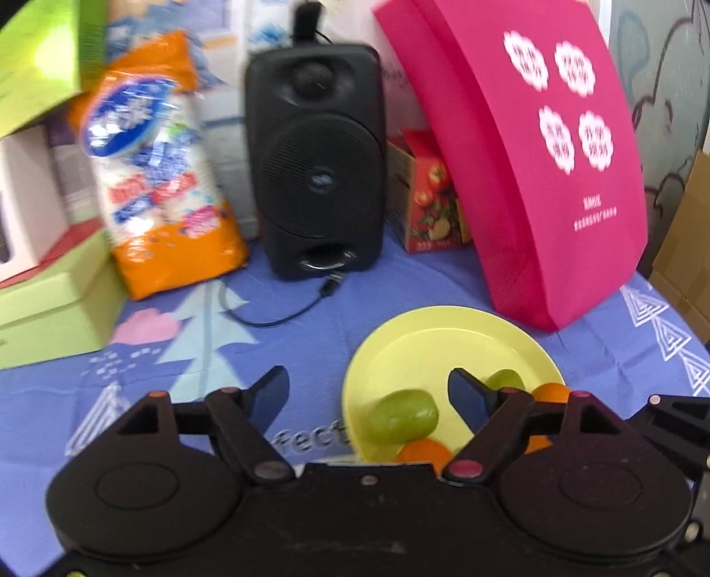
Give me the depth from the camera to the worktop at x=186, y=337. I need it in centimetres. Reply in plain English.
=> I'd estimate 27.5 cm.
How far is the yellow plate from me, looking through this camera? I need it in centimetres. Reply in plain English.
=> It's 28.5 cm away.
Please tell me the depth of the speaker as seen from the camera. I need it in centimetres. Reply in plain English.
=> That's 26.4 cm.
